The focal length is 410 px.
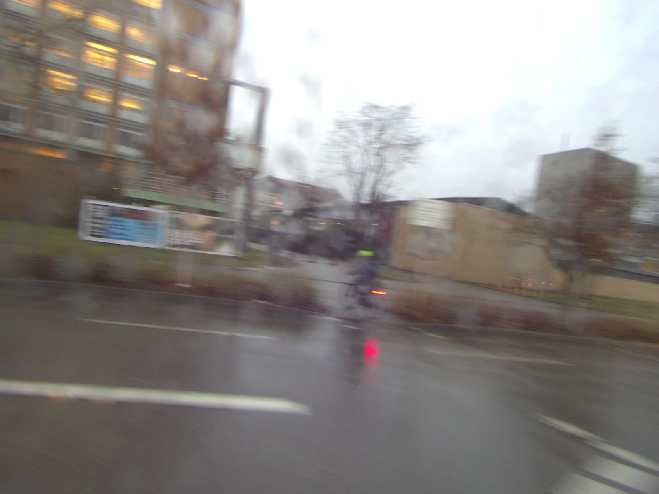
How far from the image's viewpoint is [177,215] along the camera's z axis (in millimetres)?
18902

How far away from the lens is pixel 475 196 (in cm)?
5146

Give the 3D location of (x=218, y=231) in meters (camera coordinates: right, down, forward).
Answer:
(-5.44, -0.71, 19.87)

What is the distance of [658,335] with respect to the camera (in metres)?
13.3

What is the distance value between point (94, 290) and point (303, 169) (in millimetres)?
43252

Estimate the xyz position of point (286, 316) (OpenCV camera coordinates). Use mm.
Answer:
(-1104, 1711, 10384)

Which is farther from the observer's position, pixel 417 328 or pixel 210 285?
pixel 417 328

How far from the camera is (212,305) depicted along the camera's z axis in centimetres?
974

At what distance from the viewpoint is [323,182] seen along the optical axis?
51223mm

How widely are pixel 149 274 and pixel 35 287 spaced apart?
2336 mm

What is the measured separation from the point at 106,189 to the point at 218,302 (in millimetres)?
21450

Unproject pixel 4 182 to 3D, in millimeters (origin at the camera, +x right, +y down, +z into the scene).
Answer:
(-22600, -4271, 28439)

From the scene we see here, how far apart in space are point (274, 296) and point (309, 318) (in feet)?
3.47

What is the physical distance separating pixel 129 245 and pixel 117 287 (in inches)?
381

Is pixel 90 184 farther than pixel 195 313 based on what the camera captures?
Yes

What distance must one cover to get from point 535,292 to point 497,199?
27.3 meters

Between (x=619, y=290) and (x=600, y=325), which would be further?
(x=619, y=290)

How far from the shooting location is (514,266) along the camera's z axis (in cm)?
3393

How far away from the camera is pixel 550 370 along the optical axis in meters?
7.31

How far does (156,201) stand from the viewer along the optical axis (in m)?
19.6

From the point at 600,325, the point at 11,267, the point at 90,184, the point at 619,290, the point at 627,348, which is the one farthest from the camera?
the point at 619,290

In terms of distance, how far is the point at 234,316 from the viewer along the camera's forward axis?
1010 cm

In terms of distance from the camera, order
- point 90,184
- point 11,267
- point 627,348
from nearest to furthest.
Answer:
1. point 11,267
2. point 627,348
3. point 90,184
